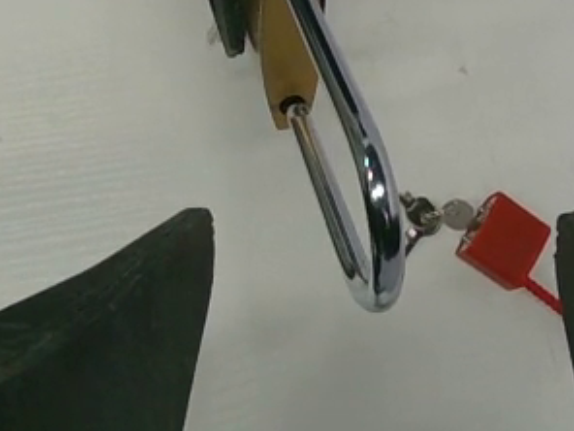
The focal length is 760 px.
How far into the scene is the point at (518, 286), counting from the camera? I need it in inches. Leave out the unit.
13.1
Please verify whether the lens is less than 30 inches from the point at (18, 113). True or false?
true
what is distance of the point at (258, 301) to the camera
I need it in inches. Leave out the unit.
12.8
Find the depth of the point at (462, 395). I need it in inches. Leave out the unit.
13.0
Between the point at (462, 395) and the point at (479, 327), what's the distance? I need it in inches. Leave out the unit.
1.2
